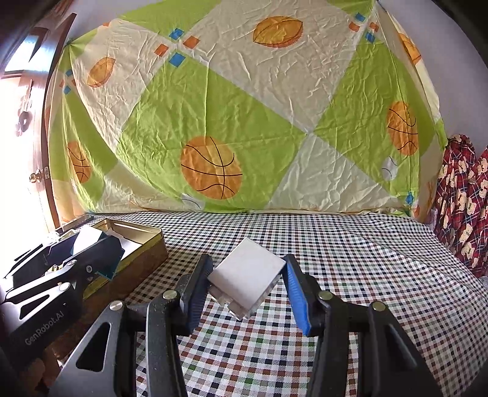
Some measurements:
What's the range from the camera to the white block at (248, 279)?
100 millimeters

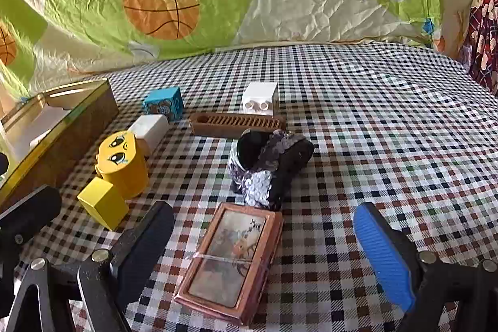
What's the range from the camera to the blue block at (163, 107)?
269 millimeters

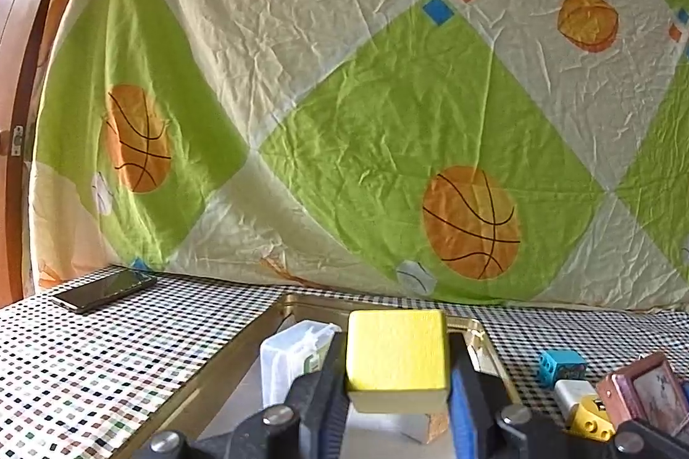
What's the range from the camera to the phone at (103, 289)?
379 millimeters

